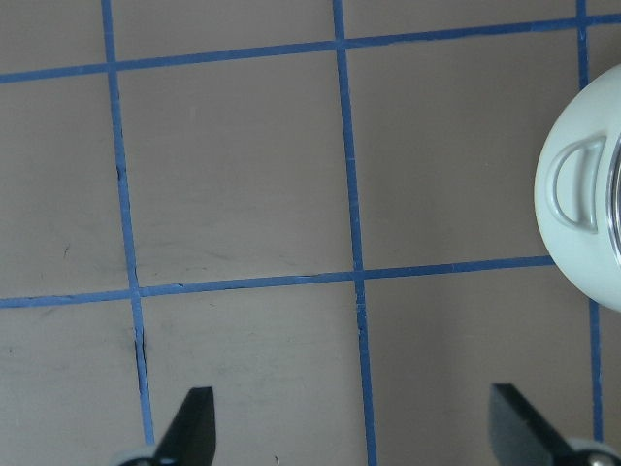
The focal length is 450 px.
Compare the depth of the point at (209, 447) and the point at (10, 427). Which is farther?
The point at (10, 427).

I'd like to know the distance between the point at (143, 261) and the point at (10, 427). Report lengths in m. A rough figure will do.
0.24 meters.

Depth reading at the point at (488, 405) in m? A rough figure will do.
0.47 meters.

